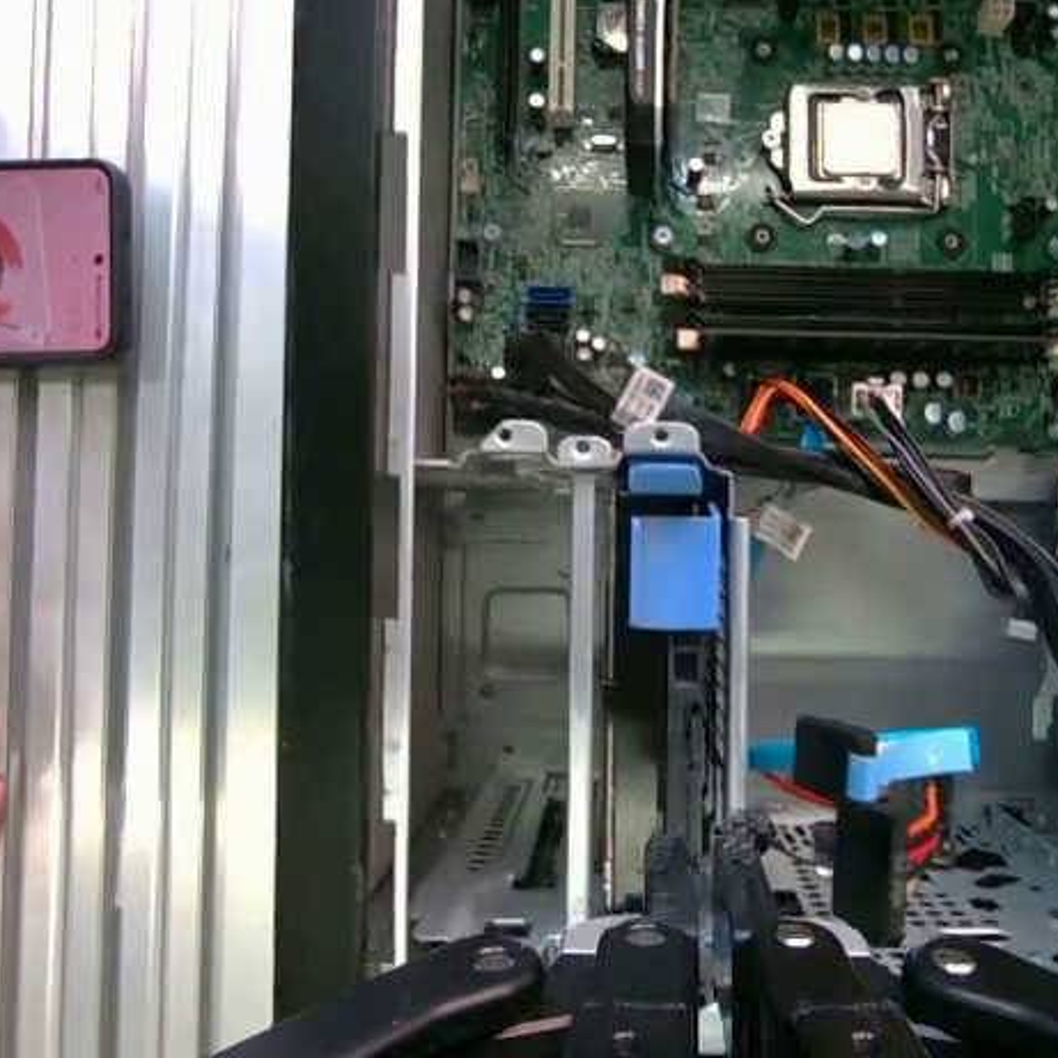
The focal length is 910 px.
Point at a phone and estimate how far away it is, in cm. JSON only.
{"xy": [24, 242], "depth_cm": 35.1}
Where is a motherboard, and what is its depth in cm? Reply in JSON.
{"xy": [744, 168], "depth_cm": 35.5}
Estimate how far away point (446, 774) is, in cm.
35.9
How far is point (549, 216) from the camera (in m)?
0.352
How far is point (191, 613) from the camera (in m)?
0.363
